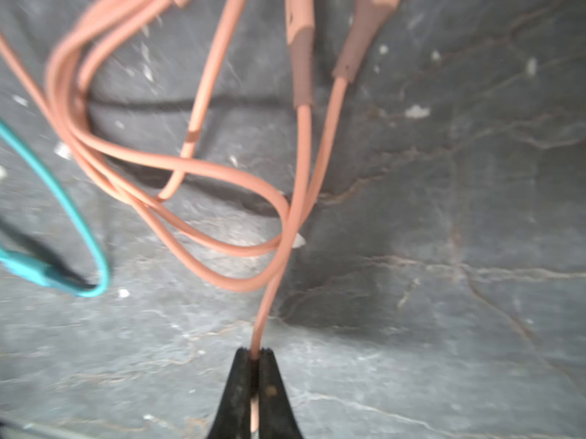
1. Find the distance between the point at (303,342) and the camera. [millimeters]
About 115mm.
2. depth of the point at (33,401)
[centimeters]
About 17.5cm.
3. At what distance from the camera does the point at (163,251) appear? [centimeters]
About 11.1cm.
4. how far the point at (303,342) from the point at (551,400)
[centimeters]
About 9.3cm.
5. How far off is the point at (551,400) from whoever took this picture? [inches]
About 4.2in.
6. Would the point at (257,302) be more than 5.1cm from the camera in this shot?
Yes.
